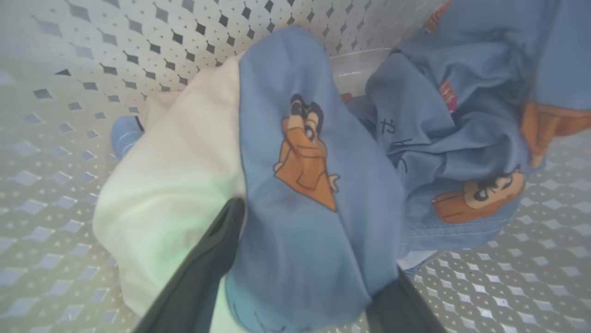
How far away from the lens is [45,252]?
0.09 m

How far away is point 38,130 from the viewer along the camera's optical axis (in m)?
0.09

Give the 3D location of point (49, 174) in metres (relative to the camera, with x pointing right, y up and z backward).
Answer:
(-0.107, -0.005, -0.095)

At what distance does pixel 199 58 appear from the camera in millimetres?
123

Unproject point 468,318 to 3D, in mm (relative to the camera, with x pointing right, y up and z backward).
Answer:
(109, -98, -138)

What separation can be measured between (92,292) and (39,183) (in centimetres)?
5.9

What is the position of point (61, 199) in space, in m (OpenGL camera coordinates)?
(-0.107, -0.017, -0.101)

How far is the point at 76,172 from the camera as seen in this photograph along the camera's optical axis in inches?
4.17

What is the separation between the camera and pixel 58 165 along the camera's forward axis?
9.9cm

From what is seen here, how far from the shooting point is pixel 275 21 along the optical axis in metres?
0.11

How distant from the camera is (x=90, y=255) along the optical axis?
111mm

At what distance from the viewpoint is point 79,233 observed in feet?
0.35

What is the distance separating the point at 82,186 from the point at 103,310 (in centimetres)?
6.4

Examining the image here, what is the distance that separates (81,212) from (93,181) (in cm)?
1.6

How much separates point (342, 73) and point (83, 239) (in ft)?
0.60

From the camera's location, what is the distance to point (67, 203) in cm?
10.3
